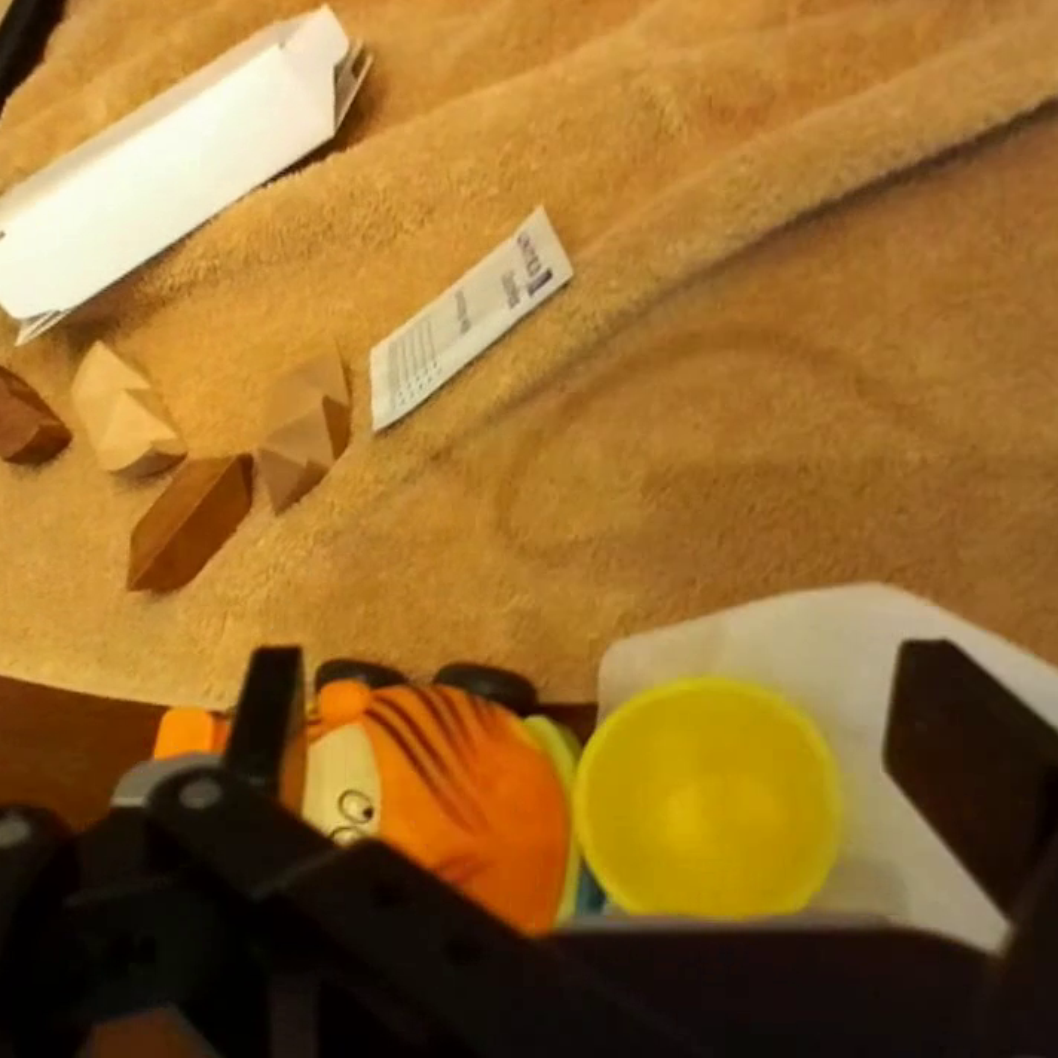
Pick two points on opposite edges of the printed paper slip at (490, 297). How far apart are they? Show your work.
Physical size ≈ 7.9 cm
Edge pixels: (371, 399), (558, 240)
Size in pixels = sqrt((558 - 371)^2 + (399 - 240)^2) = 245 px
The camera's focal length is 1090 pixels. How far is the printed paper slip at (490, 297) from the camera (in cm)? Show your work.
Depth = focal length * physical size / size in pixels = 1090 * 7.9 / 245 = 35.1 cm
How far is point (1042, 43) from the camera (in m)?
0.27
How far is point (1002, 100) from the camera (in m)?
0.28
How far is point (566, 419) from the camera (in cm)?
33.6
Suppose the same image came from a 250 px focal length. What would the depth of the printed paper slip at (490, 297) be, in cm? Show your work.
Depth = focal length * physical size / size in pixels = 250 * 7.9 / 245 = 8.1 cm
